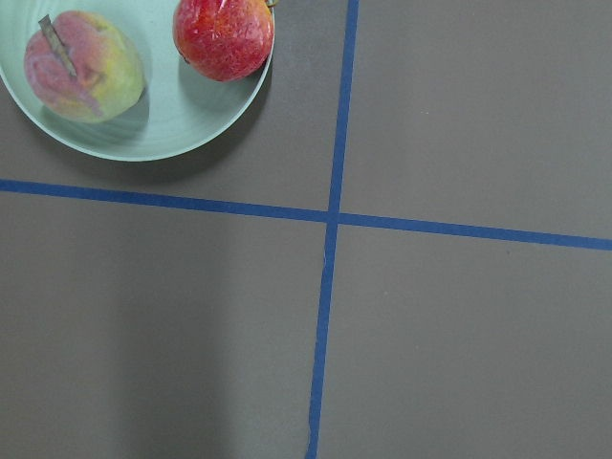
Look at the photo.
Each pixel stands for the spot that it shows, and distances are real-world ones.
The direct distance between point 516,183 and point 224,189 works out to eleven inches.
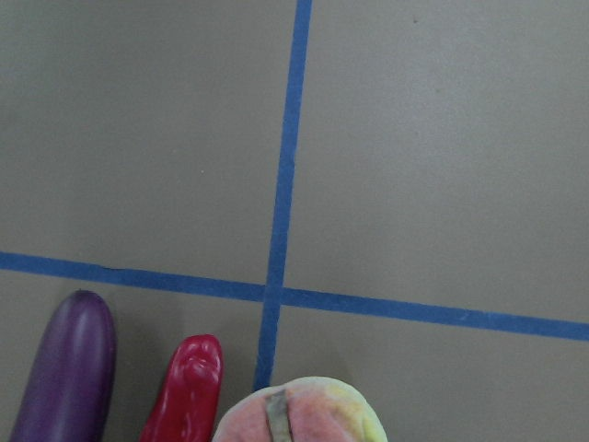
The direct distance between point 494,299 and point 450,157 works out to three inches.
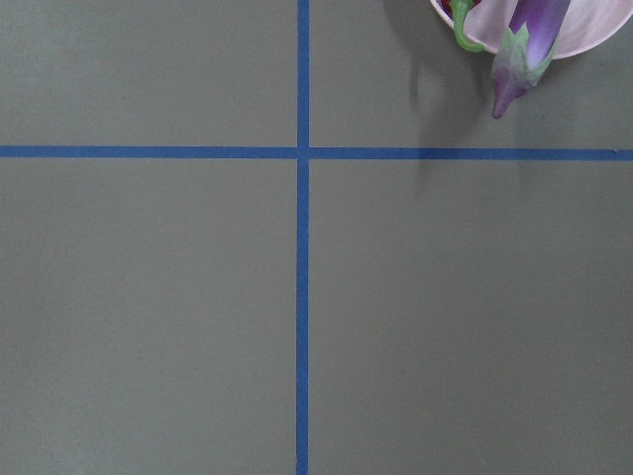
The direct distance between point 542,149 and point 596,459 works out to eleven inches.
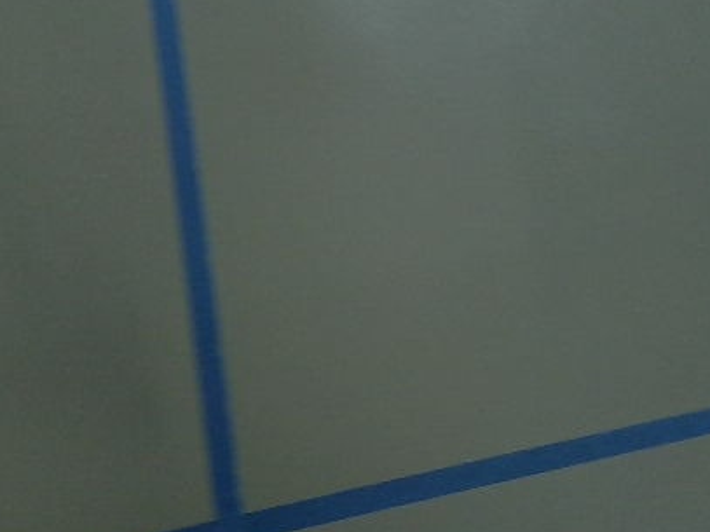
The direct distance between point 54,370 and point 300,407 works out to four inches.
